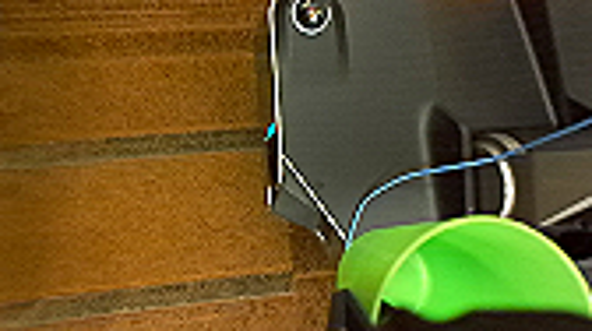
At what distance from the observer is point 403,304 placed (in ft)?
0.631

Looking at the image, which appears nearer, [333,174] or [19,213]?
[333,174]

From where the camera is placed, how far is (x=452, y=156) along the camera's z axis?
0.426 metres

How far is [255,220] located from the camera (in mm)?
700

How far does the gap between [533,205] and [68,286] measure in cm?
82.7

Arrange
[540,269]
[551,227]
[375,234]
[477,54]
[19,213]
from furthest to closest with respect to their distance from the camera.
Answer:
[19,213], [477,54], [551,227], [375,234], [540,269]

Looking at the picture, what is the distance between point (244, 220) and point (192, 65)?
358 millimetres

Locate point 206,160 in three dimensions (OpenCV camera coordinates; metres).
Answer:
(-0.195, -0.012, 0.694)

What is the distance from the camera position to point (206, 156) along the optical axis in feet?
2.278

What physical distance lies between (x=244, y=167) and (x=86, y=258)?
0.378 metres

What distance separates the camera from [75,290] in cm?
66.1

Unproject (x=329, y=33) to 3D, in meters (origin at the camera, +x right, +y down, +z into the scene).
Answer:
(0.045, -0.179, 0.433)

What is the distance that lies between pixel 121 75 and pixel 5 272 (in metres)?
0.467

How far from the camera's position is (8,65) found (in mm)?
664

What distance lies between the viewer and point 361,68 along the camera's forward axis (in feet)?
1.419

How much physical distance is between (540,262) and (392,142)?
30.5 cm

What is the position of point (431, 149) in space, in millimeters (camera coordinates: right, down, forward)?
(182, -22, 430)

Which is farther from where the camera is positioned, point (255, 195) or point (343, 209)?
point (255, 195)

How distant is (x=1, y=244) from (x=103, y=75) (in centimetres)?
40.3

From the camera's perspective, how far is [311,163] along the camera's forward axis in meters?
0.415

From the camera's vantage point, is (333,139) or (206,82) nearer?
(333,139)

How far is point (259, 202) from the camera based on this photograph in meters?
0.705

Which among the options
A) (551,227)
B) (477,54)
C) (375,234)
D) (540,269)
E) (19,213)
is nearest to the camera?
(540,269)
